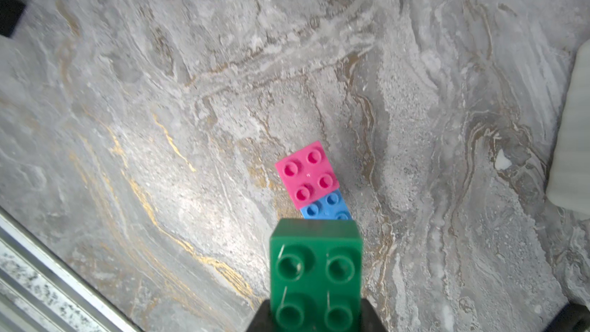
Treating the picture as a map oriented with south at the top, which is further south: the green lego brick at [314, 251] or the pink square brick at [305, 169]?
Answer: the pink square brick
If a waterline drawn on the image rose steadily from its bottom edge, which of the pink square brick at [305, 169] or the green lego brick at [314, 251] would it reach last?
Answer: the pink square brick
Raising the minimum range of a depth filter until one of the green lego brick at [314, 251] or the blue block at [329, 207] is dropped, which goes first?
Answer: the green lego brick
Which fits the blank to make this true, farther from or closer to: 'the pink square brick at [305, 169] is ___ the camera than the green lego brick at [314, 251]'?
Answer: farther from
